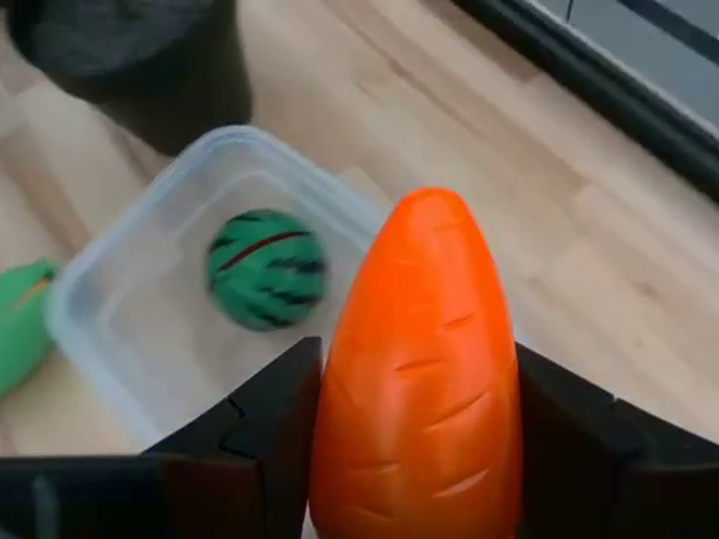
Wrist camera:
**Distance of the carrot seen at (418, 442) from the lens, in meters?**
0.074 meters

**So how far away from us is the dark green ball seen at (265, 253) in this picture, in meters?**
0.221 meters

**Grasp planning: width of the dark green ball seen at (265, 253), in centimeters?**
5.4 centimeters

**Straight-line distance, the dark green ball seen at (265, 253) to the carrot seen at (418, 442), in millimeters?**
161 millimeters

